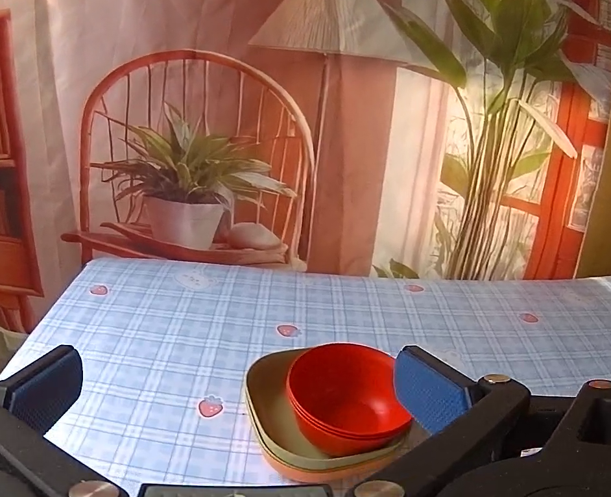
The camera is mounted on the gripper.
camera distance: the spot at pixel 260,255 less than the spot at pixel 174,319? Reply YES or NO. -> NO
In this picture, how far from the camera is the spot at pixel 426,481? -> 6.6 cm from the camera.
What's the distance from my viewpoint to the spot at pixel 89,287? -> About 61.8 cm.
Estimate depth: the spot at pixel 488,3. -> About 60.7 cm.
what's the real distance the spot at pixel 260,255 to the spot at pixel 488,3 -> The distance is about 54.3 cm.
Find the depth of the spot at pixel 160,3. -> It's 62.4 cm away.
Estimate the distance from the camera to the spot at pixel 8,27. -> Its depth is about 63.2 cm.
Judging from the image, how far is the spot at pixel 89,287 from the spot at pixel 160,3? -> I get 42.3 cm.
